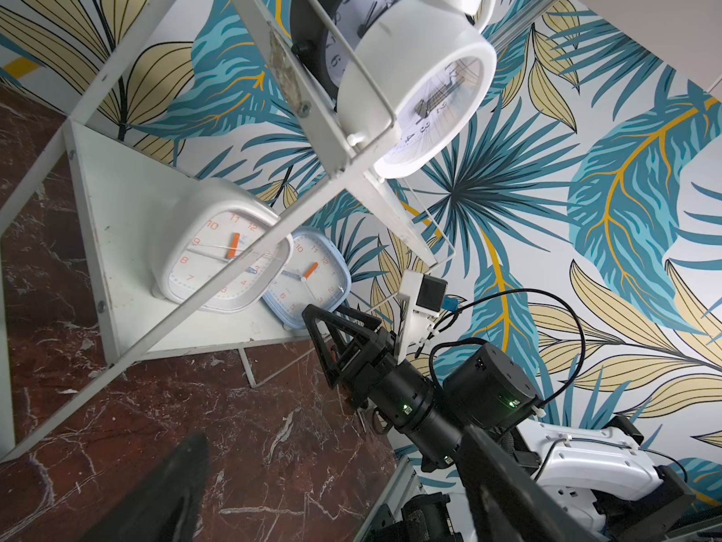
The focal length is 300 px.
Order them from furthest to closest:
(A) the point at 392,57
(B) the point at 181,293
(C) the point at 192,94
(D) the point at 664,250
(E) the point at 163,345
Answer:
(D) the point at 664,250
(C) the point at 192,94
(B) the point at 181,293
(E) the point at 163,345
(A) the point at 392,57

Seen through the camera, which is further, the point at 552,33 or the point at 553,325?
the point at 552,33

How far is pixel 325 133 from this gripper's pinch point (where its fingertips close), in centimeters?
11.6

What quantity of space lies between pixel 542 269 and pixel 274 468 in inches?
26.90

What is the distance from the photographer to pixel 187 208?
0.195 m

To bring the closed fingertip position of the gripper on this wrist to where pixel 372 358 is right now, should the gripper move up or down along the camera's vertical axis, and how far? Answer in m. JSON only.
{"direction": "down", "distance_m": 0.028}

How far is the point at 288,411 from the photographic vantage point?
20.13 inches

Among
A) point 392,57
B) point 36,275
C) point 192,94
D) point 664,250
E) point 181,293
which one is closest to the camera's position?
point 392,57

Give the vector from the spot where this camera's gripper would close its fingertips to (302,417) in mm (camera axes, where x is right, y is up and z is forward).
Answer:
(-99, -194, 441)

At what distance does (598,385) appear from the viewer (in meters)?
0.686

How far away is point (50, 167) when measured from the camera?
246 millimetres

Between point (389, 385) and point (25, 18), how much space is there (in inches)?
24.62

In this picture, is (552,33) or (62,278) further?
(552,33)

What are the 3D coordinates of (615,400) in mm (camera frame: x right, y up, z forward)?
(518, -250, 674)

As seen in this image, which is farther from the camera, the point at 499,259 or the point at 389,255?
the point at 389,255

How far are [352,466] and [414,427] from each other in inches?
13.87

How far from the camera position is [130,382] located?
1.038 feet

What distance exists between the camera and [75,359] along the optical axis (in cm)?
28.2

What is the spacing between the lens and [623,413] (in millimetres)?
667

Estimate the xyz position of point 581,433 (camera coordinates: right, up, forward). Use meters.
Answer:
(0.271, -0.189, 0.403)

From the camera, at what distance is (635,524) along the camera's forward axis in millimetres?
402

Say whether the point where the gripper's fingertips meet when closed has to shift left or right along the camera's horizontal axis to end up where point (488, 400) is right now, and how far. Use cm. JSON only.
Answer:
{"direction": "right", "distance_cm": 12.2}

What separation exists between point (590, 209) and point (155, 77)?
2.991ft

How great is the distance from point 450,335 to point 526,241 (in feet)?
0.911

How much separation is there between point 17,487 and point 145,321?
6.61 inches

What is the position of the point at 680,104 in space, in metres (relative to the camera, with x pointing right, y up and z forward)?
(0.658, 0.325, 0.692)

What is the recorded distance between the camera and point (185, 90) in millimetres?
530
